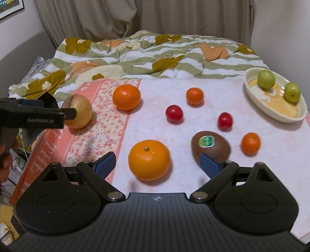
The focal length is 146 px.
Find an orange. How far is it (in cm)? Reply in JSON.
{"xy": [149, 160], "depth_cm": 17.7}
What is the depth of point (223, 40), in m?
1.00
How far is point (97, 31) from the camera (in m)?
1.13
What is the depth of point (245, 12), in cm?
88.3
